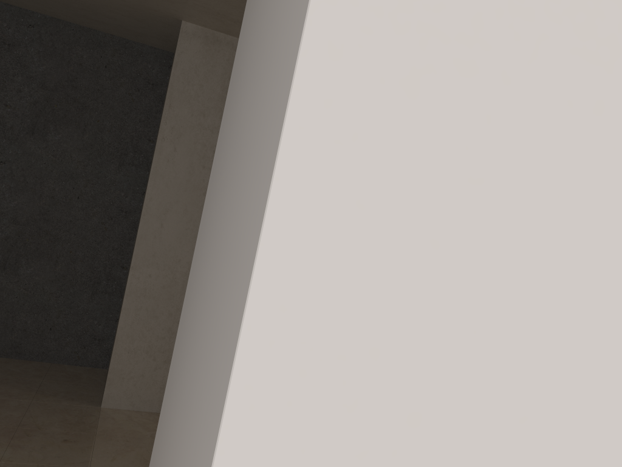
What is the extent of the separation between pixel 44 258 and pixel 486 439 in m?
3.94

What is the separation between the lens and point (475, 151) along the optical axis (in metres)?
0.68

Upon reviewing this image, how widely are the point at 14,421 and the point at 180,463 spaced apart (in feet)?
8.81

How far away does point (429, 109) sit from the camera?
65 cm

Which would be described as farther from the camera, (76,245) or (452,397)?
(76,245)

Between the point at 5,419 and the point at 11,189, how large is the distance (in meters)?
1.70

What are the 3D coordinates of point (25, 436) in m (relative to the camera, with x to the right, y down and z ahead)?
(-1.49, 1.06, 2.81)

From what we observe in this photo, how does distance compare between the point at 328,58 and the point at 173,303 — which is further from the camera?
the point at 173,303

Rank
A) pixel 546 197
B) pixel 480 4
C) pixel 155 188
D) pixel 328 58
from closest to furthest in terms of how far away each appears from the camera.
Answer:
pixel 328 58 → pixel 480 4 → pixel 546 197 → pixel 155 188

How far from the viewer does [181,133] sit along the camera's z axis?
345 centimetres

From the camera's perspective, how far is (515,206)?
70cm

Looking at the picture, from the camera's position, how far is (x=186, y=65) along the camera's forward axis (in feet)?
11.3

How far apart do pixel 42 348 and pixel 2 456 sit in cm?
155

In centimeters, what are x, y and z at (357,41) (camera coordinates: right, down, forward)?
(5, -22, 62)

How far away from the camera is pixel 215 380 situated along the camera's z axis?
0.67m

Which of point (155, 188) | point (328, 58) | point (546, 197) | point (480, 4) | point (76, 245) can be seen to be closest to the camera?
point (328, 58)

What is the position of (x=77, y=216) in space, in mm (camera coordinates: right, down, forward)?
(-1748, -130, 4031)

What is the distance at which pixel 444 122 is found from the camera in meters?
0.66

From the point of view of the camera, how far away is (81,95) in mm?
3989

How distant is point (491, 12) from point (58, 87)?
395 cm

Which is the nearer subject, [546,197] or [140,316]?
[546,197]

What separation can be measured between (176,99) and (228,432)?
3117 millimetres

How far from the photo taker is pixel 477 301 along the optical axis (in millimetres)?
691
